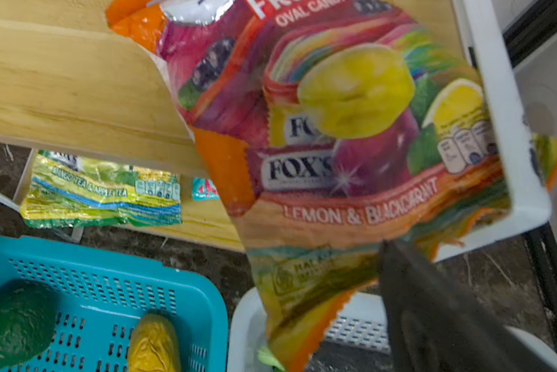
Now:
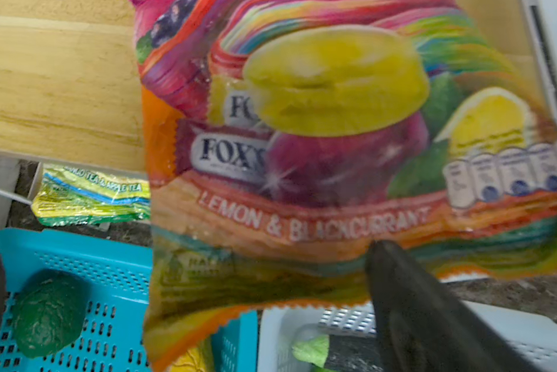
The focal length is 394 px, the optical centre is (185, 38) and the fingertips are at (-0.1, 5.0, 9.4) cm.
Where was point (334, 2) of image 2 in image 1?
[348, 28]
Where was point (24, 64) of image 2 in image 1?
[49, 66]
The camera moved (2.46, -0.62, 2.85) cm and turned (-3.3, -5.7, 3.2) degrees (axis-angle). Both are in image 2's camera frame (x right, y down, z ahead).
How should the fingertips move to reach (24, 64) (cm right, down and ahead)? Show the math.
In image 1: (49, 66)
Lens distortion: small
With the camera's turn undone = (49, 66) rotated by (3.3, 5.7, -3.2) degrees = (93, 49)
Parallax in x = 93 - 24 = 69 px
Pixels from centre = 93 - 185 = -92 px
Depth = (focal length · move right - pixels from centre · move ahead) / parallax = (394 · 2.46 - (-92) · 2.85) / 69 = (969.24 - (-262.2)) / 69 = 1231.44 / 69 = 17.8 cm
Right of the camera = (x - centre x) · depth / focal length = (24 - 185) · 17.8 / 394 = -7.3 cm
Down from the camera = (y - centre y) · depth / focal length = (64 - 38) · 17.8 / 394 = 1.2 cm
From the fingertips = (right, down, depth) - fingertips = (-7.3, 1.2, 17.8) - (-0.1, 5.0, 9.4) = (-7.2, -3.8, 8.4) cm
If I closed now, would that point be between the fingertips? no
